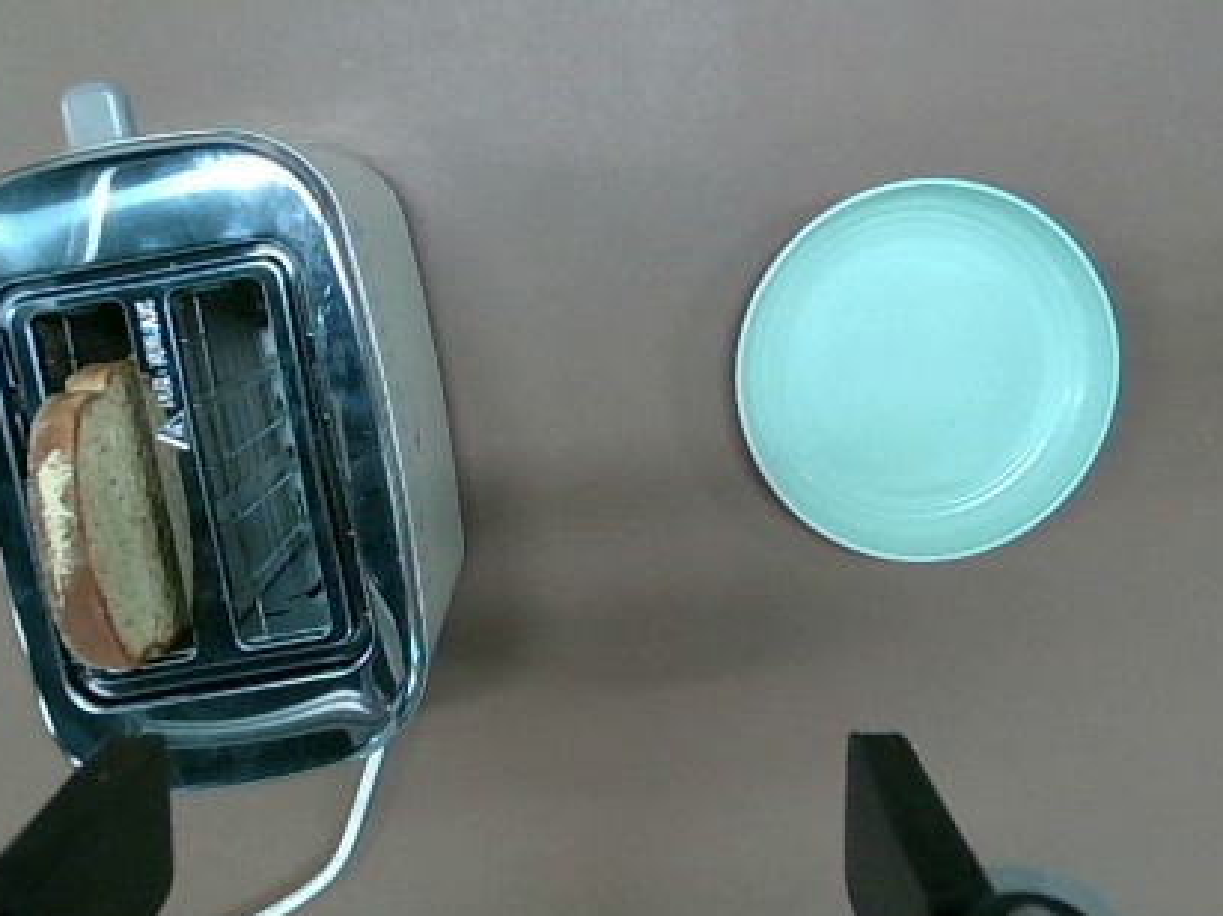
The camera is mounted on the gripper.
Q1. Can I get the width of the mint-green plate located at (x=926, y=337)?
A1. 0.198 meters

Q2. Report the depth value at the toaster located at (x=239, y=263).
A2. 0.418 meters

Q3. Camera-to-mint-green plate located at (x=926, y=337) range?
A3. 0.606 meters

